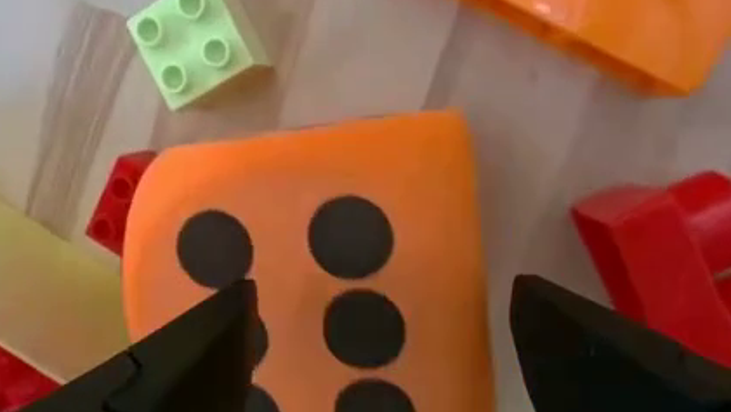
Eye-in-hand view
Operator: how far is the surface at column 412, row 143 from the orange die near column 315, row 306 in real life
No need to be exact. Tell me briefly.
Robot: About 4 cm.
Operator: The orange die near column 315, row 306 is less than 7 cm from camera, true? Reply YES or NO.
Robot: NO
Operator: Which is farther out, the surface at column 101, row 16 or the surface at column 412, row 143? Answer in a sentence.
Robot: It would be the surface at column 101, row 16.
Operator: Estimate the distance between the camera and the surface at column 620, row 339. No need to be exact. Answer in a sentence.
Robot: The depth is 8 cm.
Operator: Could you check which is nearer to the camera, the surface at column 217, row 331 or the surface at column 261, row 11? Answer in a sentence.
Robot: The closer one is the surface at column 217, row 331.
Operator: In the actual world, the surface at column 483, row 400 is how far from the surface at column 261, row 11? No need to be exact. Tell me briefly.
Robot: Looks like 14 cm.
